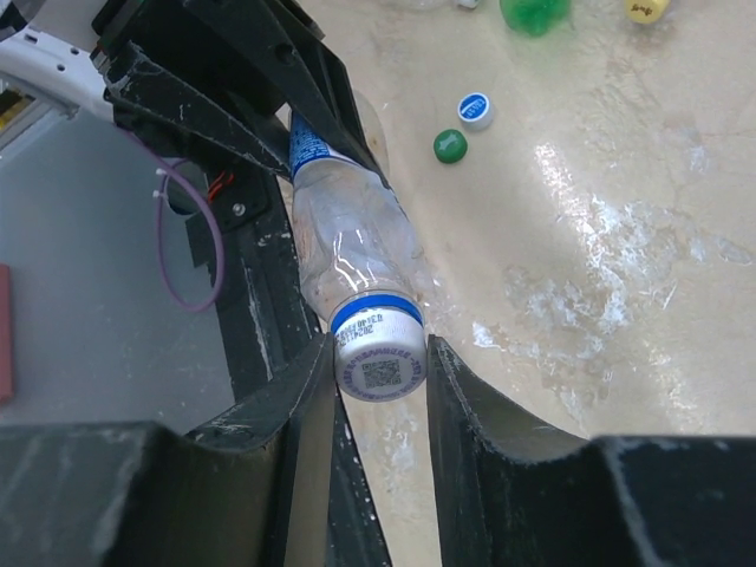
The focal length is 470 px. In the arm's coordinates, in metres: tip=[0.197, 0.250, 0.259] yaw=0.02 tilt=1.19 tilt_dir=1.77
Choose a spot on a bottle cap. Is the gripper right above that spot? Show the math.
Bottle cap: at (379, 360)
Going straight down, the gripper lands at: (382, 346)
Offset right in the image ≈ 0.005 m
Offset up in the image ≈ -0.006 m
Image right, in the arm's axes = (cos(yaw), sin(yaw)) = (cos(0.02), sin(0.02)) = (1.000, 0.020)
Image up, in the arm's axes = (-sin(yaw), cos(yaw)) = (-0.020, 1.000)
Move = offset right * image right + offset up * image up = 0.005 * (1.000, 0.020) + (-0.006) * (-0.020, 1.000) = (0.005, -0.006) m
Target = tip + move = (0.197, 0.250) + (0.005, -0.006) = (0.202, 0.244) m
Length of the move = sqrt(0.005^2 + (-0.006)^2) = 0.008 m
Lined up (within 0.02 m)? 0.008 < 0.02, so yes
